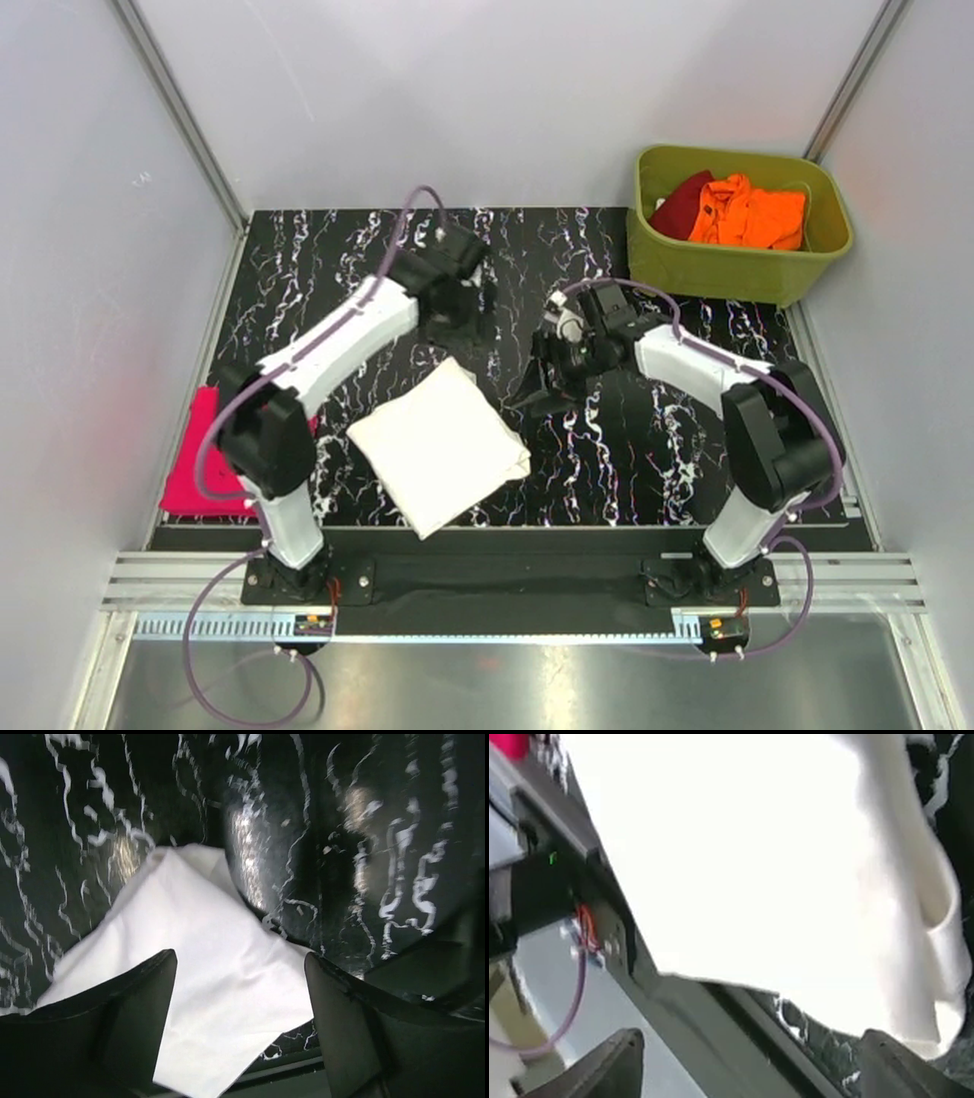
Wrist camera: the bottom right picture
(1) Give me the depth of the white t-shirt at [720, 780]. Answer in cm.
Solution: about 23.4 centimeters
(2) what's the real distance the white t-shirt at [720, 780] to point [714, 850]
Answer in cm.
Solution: about 3.3 centimeters
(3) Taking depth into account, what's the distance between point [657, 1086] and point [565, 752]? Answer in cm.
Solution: about 32.1 centimeters
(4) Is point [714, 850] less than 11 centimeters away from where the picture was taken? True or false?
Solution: false
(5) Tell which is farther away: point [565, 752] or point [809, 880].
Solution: point [565, 752]
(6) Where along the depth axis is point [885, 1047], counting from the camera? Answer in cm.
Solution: about 12.3 centimeters
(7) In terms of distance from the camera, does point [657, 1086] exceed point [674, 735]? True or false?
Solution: true
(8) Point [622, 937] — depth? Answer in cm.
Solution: about 47.9 centimeters
